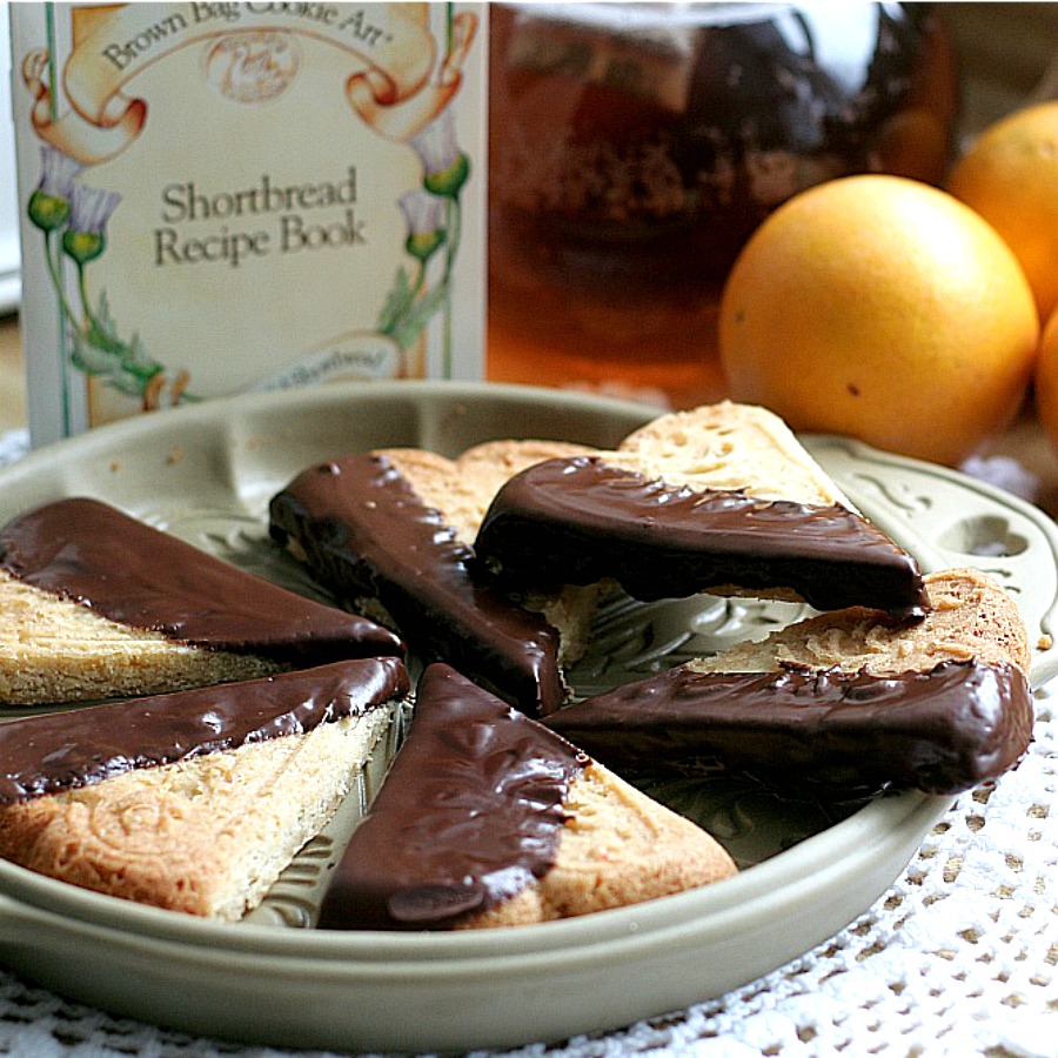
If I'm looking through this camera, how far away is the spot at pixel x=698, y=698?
19.5 inches
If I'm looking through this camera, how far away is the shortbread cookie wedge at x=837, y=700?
19.0 inches
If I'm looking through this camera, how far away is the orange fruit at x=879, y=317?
23.9 inches
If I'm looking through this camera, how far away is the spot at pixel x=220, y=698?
19.8 inches
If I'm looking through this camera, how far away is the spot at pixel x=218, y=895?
18.0 inches
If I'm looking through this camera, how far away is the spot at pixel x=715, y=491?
21.3 inches
